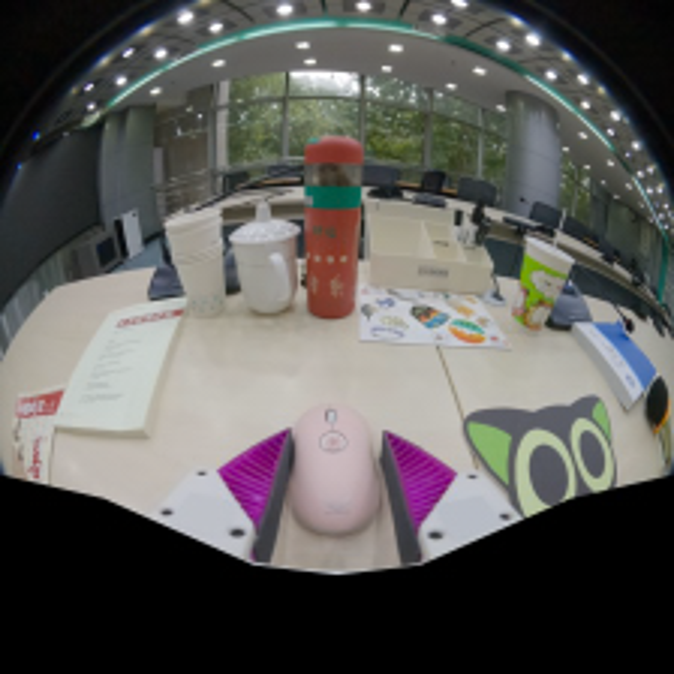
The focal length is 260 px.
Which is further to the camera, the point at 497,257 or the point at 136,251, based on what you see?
the point at 136,251

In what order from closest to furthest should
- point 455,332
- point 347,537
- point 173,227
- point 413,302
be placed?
point 347,537 → point 173,227 → point 455,332 → point 413,302

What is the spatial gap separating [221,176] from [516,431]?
5.360m

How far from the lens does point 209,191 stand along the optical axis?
4075 millimetres

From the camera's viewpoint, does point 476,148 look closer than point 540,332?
No

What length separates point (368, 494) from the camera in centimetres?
12.8

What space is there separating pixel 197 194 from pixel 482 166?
5829 millimetres

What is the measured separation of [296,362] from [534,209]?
12.263 feet

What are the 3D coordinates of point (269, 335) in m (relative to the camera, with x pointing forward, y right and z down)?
(0.311, -0.082, -0.001)

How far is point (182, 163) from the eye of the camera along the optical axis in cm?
358.5

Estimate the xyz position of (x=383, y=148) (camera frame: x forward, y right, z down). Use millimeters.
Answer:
(3954, 865, -3504)

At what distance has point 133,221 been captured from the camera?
2.858m

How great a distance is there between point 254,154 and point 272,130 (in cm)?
59.2

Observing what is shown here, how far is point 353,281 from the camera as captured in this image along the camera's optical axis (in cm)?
32.2

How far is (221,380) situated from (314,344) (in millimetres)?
112

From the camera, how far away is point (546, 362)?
10.85 inches

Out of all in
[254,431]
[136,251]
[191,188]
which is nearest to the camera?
[254,431]

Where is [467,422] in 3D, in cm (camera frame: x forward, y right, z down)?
(20.8, 11.8, 7.8)

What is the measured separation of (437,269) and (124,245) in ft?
14.427

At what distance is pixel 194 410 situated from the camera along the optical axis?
0.214m

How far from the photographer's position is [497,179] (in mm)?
4030

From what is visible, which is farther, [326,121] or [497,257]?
[326,121]

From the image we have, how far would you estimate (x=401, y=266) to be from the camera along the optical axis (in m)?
0.392
